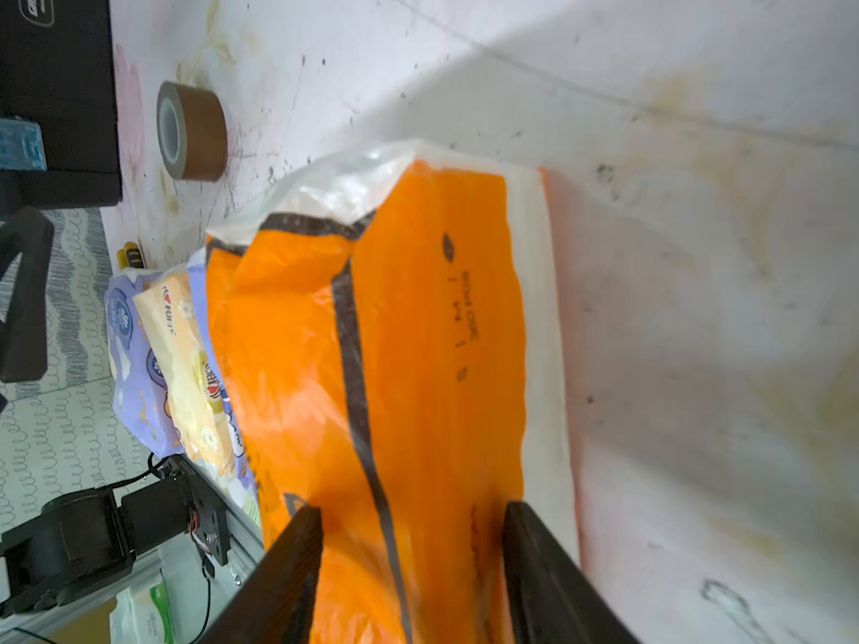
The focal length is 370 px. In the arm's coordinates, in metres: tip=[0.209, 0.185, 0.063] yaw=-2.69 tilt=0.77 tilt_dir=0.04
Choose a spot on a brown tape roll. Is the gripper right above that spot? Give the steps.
Brown tape roll: at (191, 132)
Going straight down, the gripper lands at: (410, 524)
Gap right in the picture ≈ -0.210 m
Gap up in the picture ≈ 0.130 m
Picture right, in the arm's axes = (cos(yaw), sin(yaw)) = (cos(-2.69), sin(-2.69)) = (-0.900, -0.436)
Picture up, in the arm's axes = (-sin(yaw), cos(yaw)) = (0.436, -0.900)
Move = gap right × picture right + gap up × picture up = -0.210 × (-0.900, -0.436) + 0.130 × (0.436, -0.900) = (0.246, -0.025) m
Goal = tip + move = (0.209, 0.185) + (0.246, -0.025) = (0.455, 0.160) m
Distance to move = √(0.246² + (-0.025)²) = 0.247 m
Lined up (within 0.02 m)? 0.247 ≥ 0.02, so no
